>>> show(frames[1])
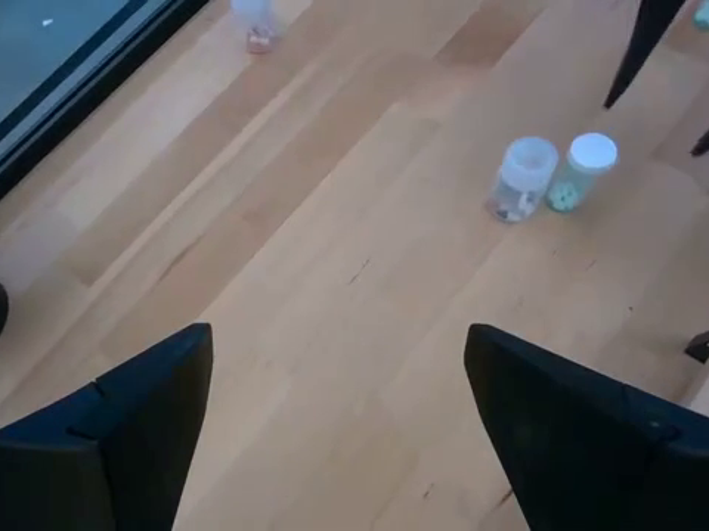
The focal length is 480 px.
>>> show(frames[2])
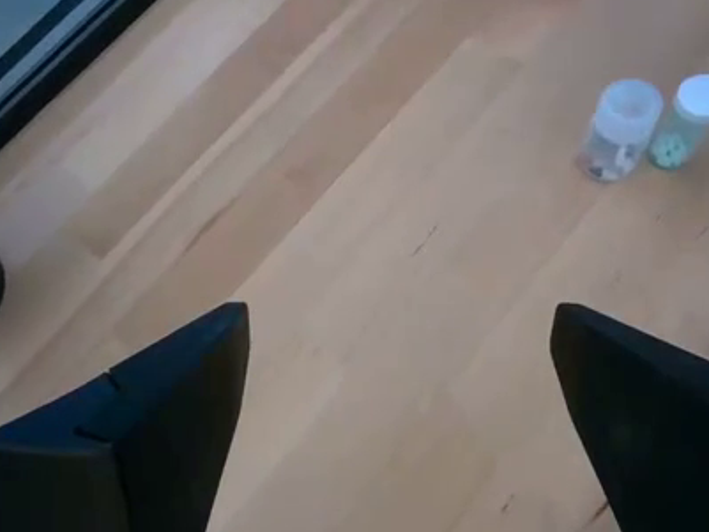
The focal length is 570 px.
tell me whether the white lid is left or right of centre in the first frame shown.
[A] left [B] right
B
